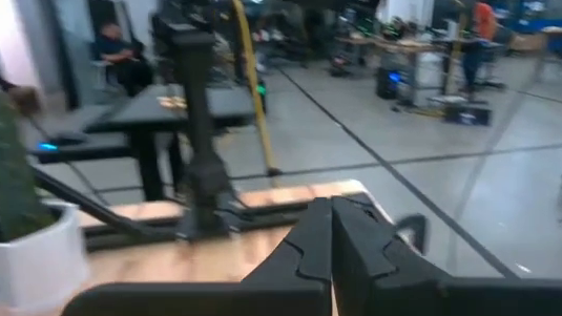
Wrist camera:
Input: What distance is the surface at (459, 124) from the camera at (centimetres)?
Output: 409.2 cm.
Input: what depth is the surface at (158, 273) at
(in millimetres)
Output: 639 mm.
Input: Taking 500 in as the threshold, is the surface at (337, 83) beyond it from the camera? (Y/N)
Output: N.
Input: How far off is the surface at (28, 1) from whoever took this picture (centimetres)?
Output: 483.0 cm.
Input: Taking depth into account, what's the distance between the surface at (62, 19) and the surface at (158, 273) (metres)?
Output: 5.184 m.
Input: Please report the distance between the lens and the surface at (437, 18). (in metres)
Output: 4.322 m.
